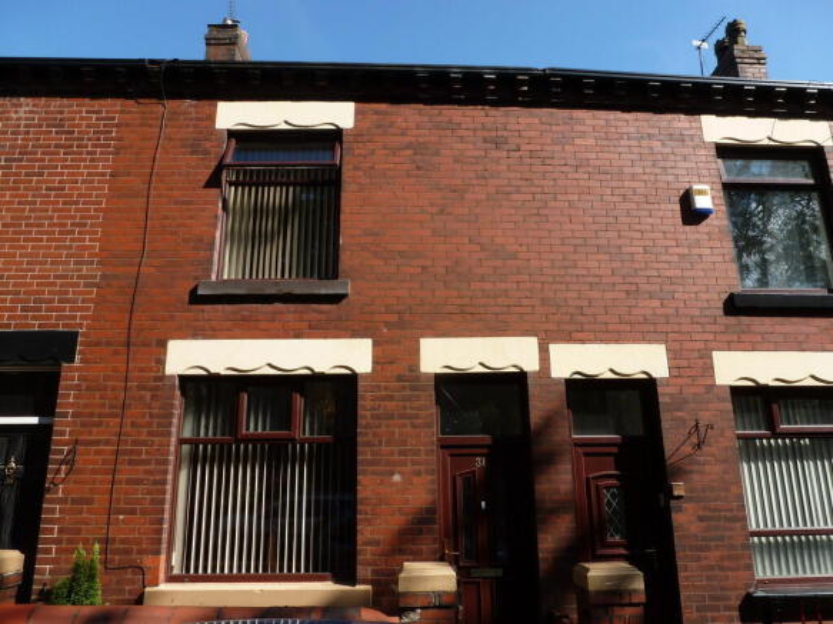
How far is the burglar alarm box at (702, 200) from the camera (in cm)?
608.3
